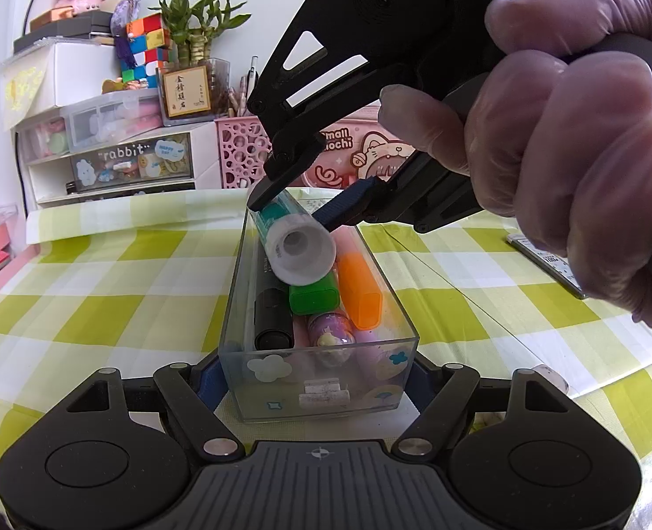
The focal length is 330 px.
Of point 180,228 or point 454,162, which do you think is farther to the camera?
point 180,228

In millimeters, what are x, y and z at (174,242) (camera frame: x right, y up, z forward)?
(-142, 22, 286)

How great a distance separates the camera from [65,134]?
0.793ft

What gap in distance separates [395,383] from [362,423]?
0.081 feet

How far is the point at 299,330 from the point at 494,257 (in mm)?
204

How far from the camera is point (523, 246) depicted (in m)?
0.277

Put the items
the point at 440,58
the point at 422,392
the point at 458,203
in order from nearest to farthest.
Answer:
the point at 440,58 < the point at 422,392 < the point at 458,203

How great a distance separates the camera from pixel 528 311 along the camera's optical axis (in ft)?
0.652

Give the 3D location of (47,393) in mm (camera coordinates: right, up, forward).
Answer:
(-154, -70, 123)

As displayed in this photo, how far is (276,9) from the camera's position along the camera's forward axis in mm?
337

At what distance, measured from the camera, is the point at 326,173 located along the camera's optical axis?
14.58 inches

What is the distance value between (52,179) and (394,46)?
0.386 metres

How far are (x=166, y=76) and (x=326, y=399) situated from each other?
0.382 m

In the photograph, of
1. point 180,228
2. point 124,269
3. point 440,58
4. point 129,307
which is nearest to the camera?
point 440,58

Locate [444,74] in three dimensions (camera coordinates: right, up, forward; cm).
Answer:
(3.9, 6.3, 9.1)

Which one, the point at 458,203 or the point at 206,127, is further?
the point at 206,127

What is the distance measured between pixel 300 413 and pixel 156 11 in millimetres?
460

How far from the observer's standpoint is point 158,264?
251 mm

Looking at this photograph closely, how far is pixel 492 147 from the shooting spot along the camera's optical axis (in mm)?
64

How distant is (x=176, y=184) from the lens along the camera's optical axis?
0.293 metres

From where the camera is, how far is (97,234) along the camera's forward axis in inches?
11.55

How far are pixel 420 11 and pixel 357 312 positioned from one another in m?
0.128

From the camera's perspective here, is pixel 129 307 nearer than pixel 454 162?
No
